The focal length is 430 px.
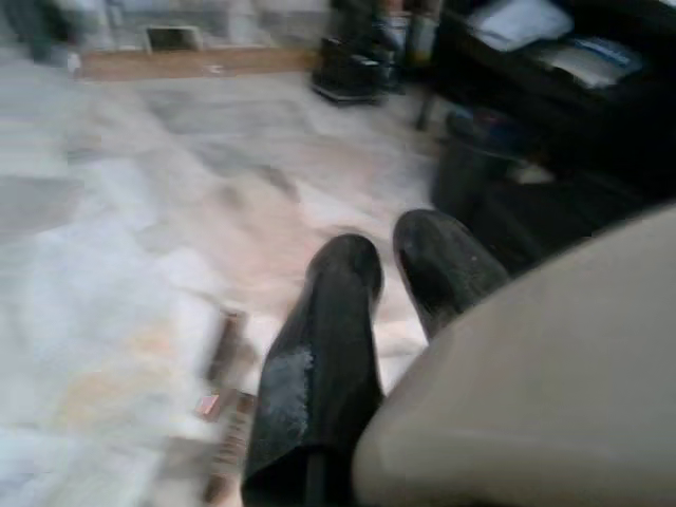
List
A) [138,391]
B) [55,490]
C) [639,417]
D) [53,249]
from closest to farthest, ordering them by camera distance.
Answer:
1. [639,417]
2. [55,490]
3. [138,391]
4. [53,249]

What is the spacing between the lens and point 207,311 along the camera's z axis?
0.944 metres

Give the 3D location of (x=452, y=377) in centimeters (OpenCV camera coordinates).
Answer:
(1.7, 1.9, 6.3)

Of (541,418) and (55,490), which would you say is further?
(55,490)

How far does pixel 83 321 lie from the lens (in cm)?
89.0

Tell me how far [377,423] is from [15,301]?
1083 millimetres

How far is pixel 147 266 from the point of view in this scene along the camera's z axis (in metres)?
1.004

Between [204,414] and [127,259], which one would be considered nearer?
[204,414]

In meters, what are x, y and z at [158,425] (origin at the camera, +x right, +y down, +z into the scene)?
(-0.329, 0.324, 0.780)

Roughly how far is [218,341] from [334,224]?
1.550 ft

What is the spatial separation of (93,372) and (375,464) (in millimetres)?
932

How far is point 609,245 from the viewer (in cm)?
6.1

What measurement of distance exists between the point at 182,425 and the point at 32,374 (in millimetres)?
313

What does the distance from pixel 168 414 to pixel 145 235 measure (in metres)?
0.479

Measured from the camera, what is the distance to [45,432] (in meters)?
0.759

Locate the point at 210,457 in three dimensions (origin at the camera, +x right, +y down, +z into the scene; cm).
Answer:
(-22.5, 36.9, 75.0)

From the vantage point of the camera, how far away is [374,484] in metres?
0.061

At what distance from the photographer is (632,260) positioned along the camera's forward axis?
0.057 m

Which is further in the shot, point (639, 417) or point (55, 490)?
point (55, 490)

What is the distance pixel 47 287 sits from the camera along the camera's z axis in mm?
930

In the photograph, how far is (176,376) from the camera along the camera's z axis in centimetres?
83.9

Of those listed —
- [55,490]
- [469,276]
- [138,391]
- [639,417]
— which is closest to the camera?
[639,417]
